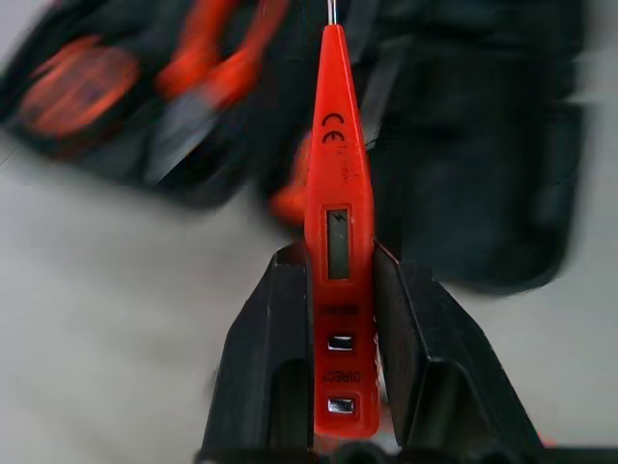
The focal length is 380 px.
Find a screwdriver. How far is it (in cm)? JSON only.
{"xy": [340, 193], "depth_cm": 9.1}
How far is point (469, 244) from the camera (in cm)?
16.4
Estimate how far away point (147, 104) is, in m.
0.183
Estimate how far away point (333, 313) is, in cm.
9.2
